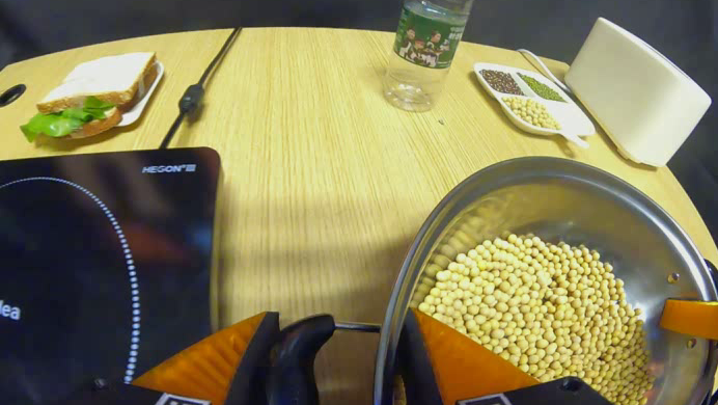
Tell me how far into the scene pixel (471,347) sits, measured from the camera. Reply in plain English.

The camera sees pixel (471,347) at a depth of 113 mm.

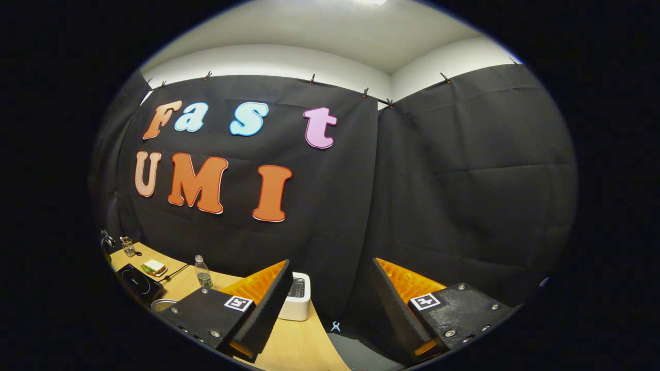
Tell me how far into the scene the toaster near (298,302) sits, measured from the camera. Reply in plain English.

The camera sees the toaster near (298,302) at a depth of 373 mm.

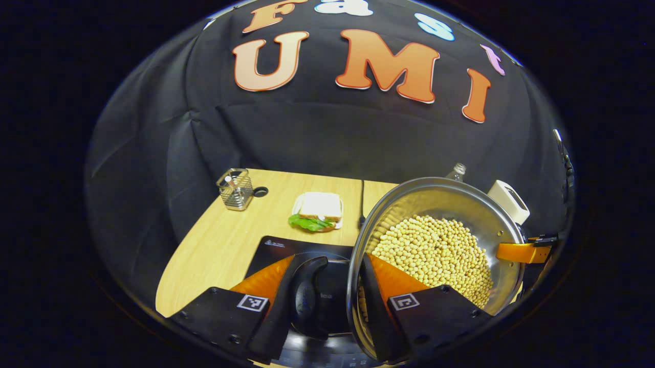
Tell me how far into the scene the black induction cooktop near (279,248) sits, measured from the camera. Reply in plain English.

The camera sees the black induction cooktop near (279,248) at a depth of 320 mm.

